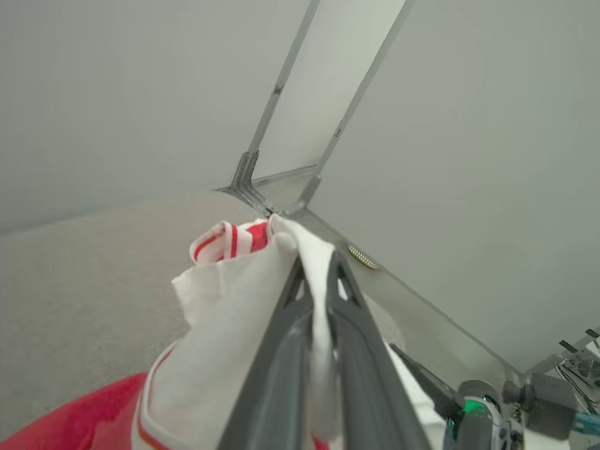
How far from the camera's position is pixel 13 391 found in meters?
0.241

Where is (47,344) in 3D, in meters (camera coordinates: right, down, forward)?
(-0.228, 0.108, 0.283)

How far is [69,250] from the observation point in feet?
1.269

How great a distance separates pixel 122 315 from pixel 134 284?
0.050 meters

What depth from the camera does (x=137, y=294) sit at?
1.217 ft

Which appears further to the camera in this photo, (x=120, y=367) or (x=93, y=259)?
(x=93, y=259)

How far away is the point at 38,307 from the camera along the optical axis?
0.308m

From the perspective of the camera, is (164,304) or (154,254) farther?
(154,254)

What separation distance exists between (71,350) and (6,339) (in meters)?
0.051

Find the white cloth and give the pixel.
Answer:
(227, 325)

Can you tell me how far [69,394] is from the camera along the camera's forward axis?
0.257m

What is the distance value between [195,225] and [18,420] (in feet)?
1.149

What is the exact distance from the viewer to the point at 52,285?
1.099 ft

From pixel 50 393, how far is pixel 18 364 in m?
0.038

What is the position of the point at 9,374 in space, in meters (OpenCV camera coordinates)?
(-0.235, 0.121, 0.249)

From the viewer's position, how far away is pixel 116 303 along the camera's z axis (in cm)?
34.9

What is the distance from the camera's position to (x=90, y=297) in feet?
1.119

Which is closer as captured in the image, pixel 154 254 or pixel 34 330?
pixel 34 330
